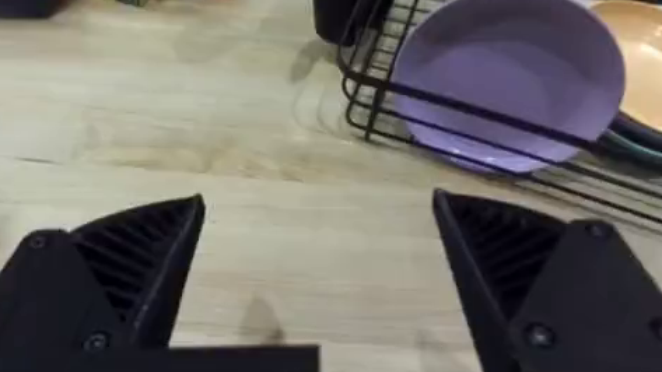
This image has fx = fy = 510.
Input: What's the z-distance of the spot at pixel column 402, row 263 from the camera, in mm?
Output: around 425 millimeters
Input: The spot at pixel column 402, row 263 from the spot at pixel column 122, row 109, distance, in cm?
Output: around 29.4 centimeters
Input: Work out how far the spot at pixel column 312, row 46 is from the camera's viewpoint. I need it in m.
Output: around 0.552 meters
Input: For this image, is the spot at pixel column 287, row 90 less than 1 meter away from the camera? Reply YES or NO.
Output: YES
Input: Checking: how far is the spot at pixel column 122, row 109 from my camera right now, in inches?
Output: around 18.7 inches
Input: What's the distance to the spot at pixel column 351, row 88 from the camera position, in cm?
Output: around 52.4 centimeters
